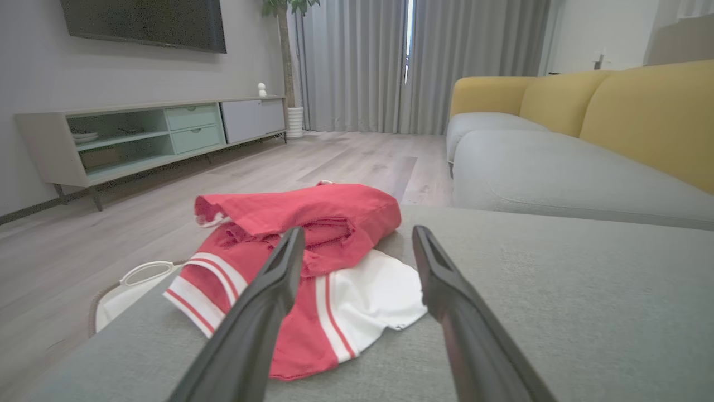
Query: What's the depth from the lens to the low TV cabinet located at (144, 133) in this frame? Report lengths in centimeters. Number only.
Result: 163.1
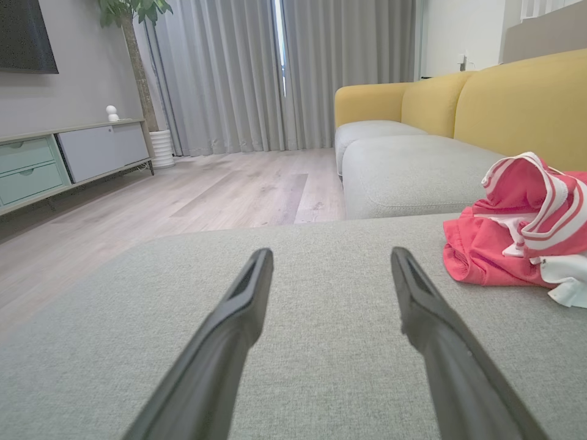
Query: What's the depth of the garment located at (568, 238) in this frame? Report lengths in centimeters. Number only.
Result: 22.5
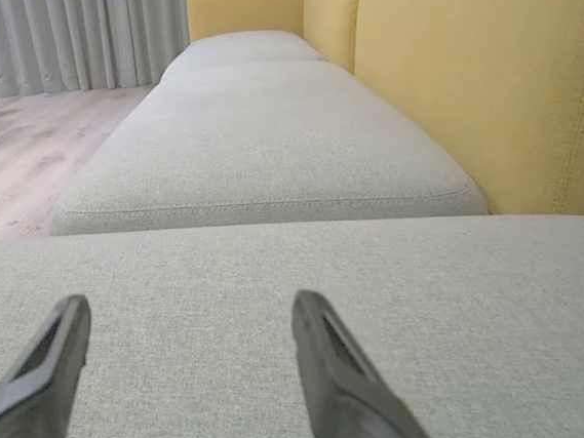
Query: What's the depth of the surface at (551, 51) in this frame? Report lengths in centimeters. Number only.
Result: 59.8
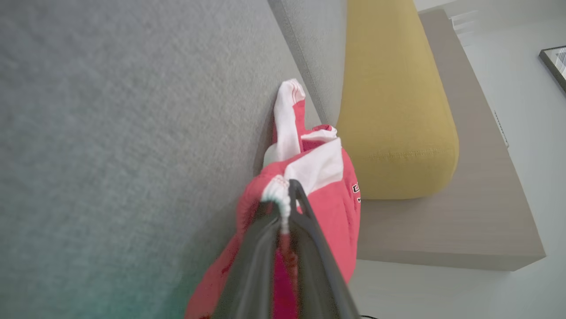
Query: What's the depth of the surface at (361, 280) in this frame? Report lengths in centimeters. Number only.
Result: 82.6
